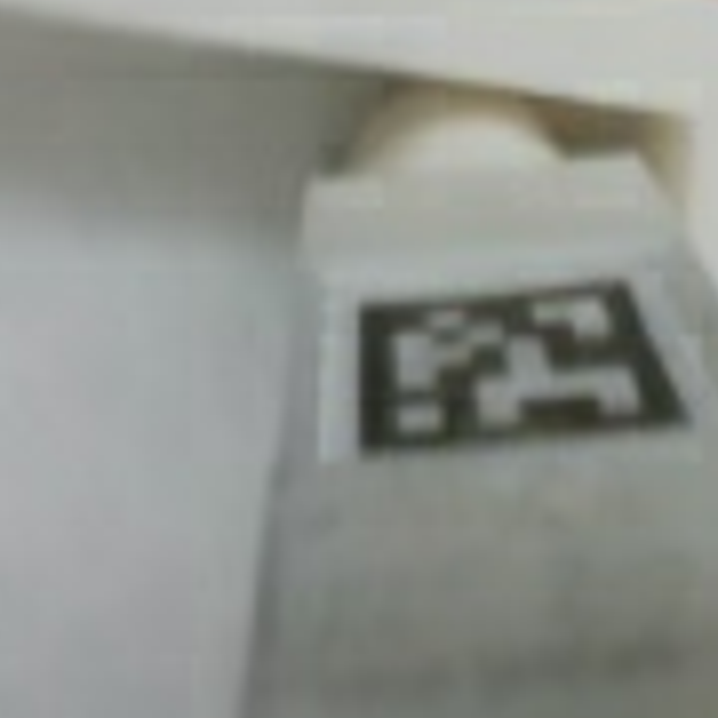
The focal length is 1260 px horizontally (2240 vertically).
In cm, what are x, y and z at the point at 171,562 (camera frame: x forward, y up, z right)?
(15.0, -1.3, -2.2)

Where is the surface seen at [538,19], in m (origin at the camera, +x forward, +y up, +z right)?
(0.116, 0.018, 0.017)

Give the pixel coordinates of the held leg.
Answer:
(530, 642)

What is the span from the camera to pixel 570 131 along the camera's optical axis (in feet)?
0.393

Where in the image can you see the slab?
(35, 243)

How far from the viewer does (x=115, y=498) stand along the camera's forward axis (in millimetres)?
149

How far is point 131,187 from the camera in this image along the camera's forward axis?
0.471 feet

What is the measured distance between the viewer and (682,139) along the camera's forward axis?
0.117 meters

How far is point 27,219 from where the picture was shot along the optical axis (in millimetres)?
144

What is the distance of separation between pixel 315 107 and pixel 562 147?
0.033 m

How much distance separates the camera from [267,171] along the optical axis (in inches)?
5.65

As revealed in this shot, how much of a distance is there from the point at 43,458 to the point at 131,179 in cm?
2.1

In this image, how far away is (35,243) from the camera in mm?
144

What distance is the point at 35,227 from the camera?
0.144 metres
